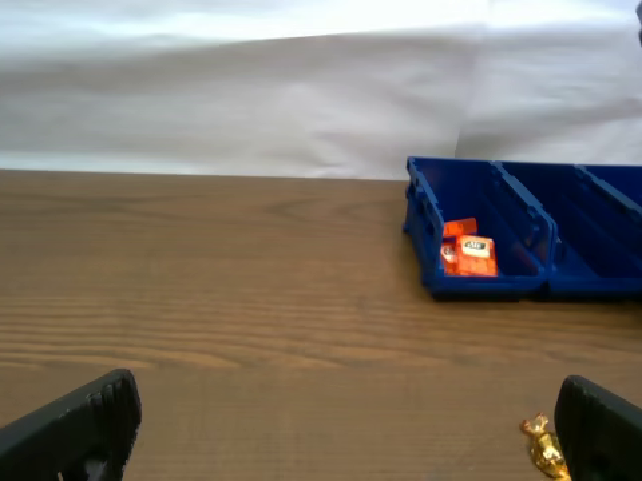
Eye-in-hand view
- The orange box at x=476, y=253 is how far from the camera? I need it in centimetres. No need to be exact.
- Somewhere near 41 cm.
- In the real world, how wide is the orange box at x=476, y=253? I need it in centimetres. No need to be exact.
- Probably around 3 cm.
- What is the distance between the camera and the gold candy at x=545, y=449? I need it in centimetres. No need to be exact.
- Somewhere near 27 cm.
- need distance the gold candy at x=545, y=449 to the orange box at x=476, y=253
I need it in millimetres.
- Looks like 183 mm.
